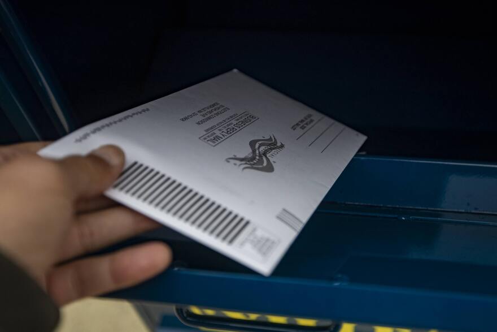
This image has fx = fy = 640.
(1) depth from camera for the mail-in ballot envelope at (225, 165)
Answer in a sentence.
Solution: The distance between the lens and the mail-in ballot envelope at (225, 165) is 14.5 in.
